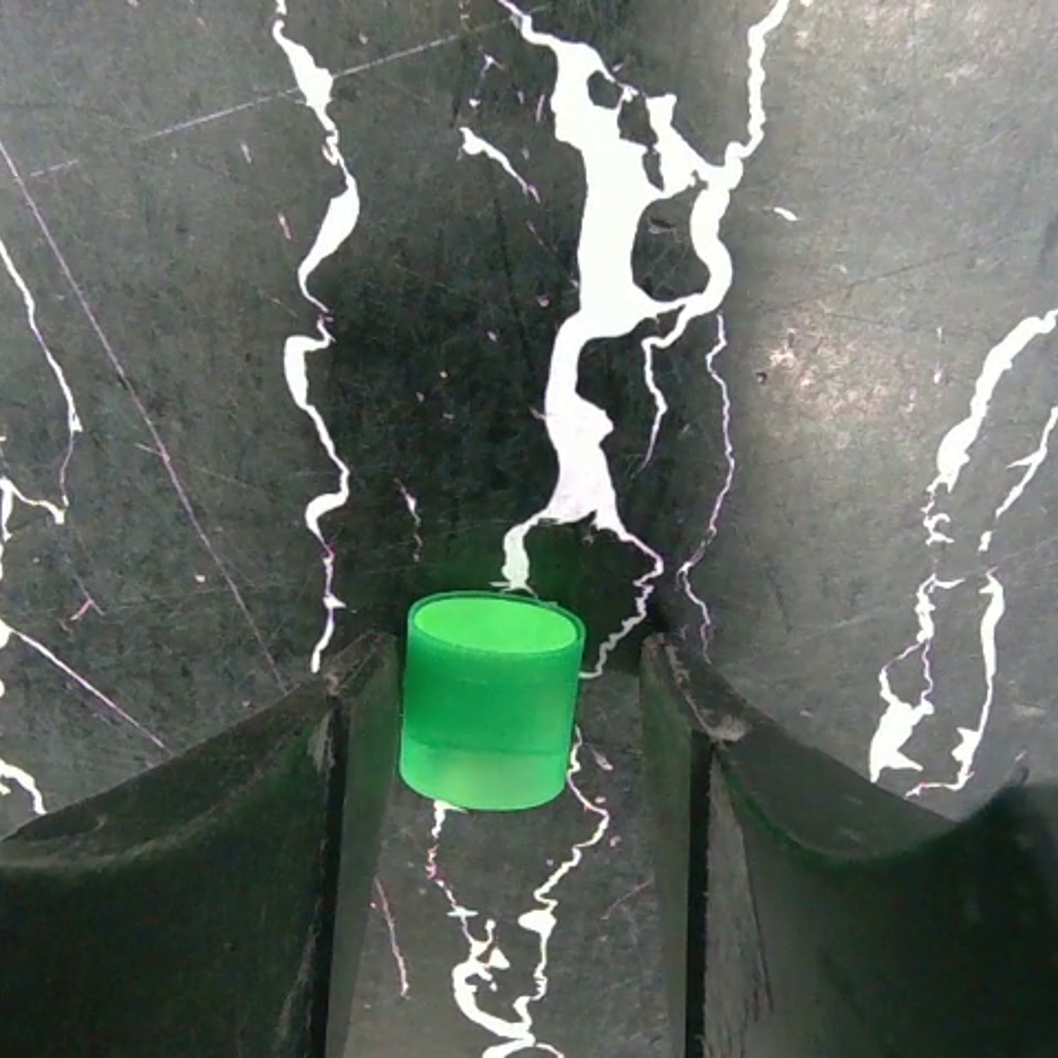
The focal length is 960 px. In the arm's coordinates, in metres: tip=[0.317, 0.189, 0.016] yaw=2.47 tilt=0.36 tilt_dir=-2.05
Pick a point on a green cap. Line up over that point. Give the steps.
Green cap: at (497, 644)
Going straight down, the gripper lands at: (515, 651)
Gap right in the image: about -0.001 m
Gap up in the image: about 0.008 m
Image right, in the arm's axes = (cos(yaw), sin(yaw)) = (cos(2.47), sin(2.47)) = (-0.783, 0.622)
Image up, in the arm's axes = (-sin(yaw), cos(yaw)) = (-0.622, -0.783)
Move = gap right * image right + gap up * image up = -0.001 * (-0.783, 0.622) + 0.008 * (-0.622, -0.783) = (-0.004, -0.007) m
Goal = tip + move = (0.317, 0.189) + (-0.004, -0.007) = (0.313, 0.182) m
Length of the move = sqrt((-0.004)^2 + (-0.007)^2) = 0.008 m
Already lined up (within 0.02 m)? 0.008 < 0.02, so yes
